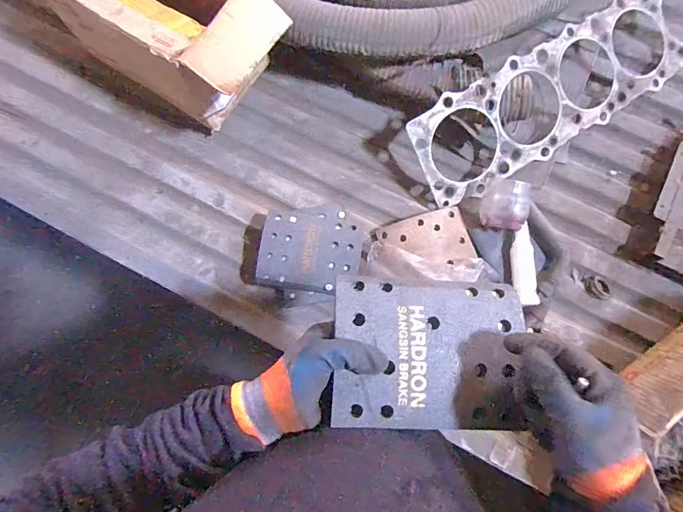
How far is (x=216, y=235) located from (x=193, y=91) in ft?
1.00

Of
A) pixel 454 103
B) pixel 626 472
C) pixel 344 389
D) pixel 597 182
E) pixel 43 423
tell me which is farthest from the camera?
pixel 597 182

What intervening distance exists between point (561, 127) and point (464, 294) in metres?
0.65

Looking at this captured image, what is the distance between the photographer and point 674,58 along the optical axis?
932 mm

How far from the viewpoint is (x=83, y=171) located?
95.3cm

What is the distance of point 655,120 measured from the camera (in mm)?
906

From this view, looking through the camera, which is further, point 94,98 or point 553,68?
point 94,98

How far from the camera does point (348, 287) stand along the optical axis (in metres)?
0.41

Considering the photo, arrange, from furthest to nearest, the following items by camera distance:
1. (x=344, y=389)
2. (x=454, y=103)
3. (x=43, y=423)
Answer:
(x=454, y=103)
(x=43, y=423)
(x=344, y=389)

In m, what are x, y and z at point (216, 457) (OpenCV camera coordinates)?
(-0.113, 0.183, 0.363)

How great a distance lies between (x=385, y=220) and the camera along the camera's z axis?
0.87 metres

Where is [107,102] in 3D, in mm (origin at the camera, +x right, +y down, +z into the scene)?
(-555, -363, 945)

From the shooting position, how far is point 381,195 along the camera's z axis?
86.6 centimetres

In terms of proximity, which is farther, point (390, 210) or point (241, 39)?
point (390, 210)

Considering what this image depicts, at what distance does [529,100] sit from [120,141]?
0.92 meters

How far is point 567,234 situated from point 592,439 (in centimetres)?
65.0

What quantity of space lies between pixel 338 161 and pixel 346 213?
0.13 metres

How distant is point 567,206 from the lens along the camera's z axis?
867mm

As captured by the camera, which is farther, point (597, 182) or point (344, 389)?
point (597, 182)

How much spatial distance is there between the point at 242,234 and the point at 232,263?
0.224ft

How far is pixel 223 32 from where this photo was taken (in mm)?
697

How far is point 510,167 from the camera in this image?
857 millimetres

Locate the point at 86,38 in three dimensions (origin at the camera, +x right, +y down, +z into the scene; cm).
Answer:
(-57.5, -49.1, 90.0)
